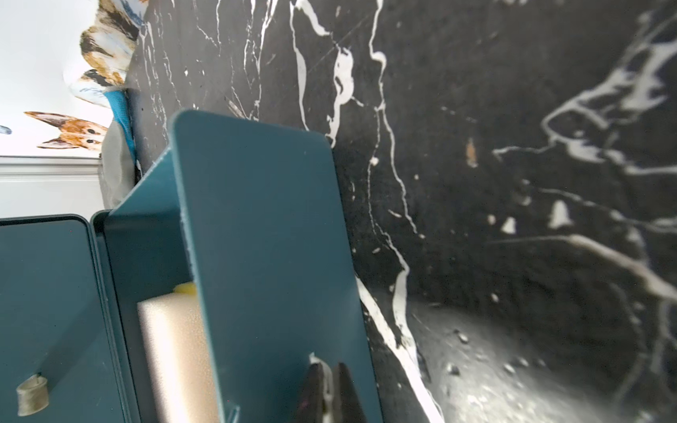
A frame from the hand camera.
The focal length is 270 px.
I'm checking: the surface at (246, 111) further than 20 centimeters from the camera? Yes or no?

no

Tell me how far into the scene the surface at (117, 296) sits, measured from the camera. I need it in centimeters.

approx. 18.5 centimeters

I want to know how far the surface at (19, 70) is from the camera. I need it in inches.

approx. 14.6 inches

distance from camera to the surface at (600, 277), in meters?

approx. 0.071 meters

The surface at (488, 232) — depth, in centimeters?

approx. 8.8 centimeters

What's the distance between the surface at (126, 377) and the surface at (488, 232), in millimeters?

approx. 240 millimeters

